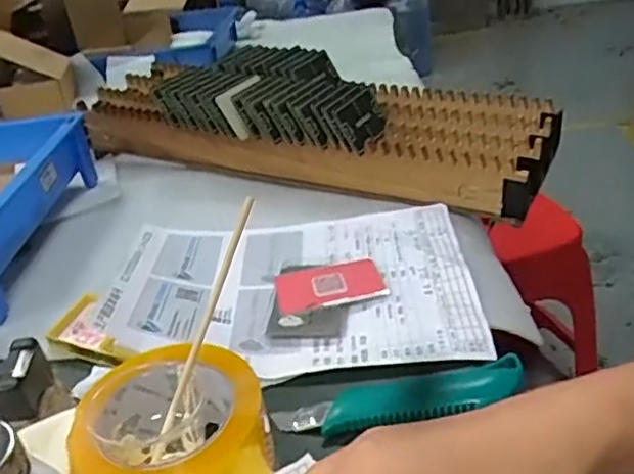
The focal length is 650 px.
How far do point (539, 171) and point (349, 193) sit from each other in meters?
0.19

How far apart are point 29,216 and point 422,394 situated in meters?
0.44

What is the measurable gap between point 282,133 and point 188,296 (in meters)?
0.22

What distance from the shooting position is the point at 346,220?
0.63 m

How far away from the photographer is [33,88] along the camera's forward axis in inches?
38.76

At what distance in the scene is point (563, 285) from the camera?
108.9 centimetres

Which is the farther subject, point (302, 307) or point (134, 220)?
point (134, 220)

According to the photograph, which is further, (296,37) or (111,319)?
(296,37)

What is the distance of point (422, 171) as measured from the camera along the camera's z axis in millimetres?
632

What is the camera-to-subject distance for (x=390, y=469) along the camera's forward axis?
0.26 metres

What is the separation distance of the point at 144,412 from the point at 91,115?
49.5cm

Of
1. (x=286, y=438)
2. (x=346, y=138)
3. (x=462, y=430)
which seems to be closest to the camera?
(x=462, y=430)

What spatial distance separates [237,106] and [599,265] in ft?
4.03

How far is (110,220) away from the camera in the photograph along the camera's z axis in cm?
71.8

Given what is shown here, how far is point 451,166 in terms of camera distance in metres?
0.61

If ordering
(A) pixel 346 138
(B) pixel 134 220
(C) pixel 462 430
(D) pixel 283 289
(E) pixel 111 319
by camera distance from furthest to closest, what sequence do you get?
(B) pixel 134 220 > (A) pixel 346 138 > (D) pixel 283 289 > (E) pixel 111 319 > (C) pixel 462 430

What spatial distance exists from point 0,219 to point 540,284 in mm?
826

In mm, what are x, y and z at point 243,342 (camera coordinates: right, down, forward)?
(-55, 80, 493)

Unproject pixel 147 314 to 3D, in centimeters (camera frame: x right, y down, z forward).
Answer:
(-12.8, 5.9, 49.7)

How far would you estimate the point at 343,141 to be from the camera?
0.65m

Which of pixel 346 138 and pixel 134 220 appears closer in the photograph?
pixel 346 138

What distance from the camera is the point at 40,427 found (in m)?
0.39

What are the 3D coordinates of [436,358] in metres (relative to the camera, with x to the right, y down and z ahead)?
(0.084, 0.085, 0.459)
